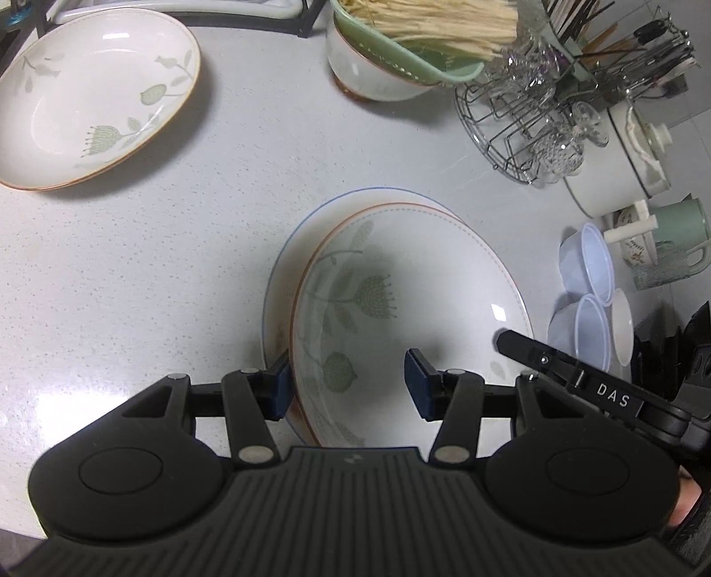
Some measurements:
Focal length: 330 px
1. The matching bowl at (98, 92) and the point at (283, 230): distance in metres? Digits only.
0.197
2. From the camera, how far is the counter at (133, 275) in metres? Digits only.
0.170
3. distance from the counter at (133, 275) to the point at (566, 264) in metres? Digits only.
0.462
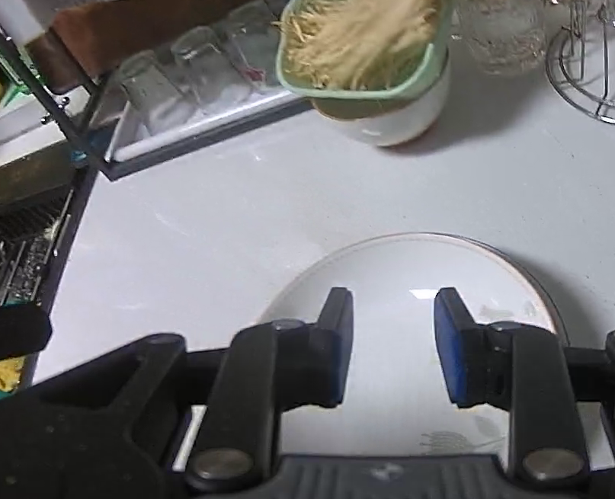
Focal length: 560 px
4. The point at (177, 350) and the point at (227, 327): distance in metres? Digits only.
0.344
5. From the camera, how far is the point at (583, 119) in metres? Digits only.
0.395
6. distance from the point at (280, 260) to the point at (145, 222) in metres? Digits only.
0.179
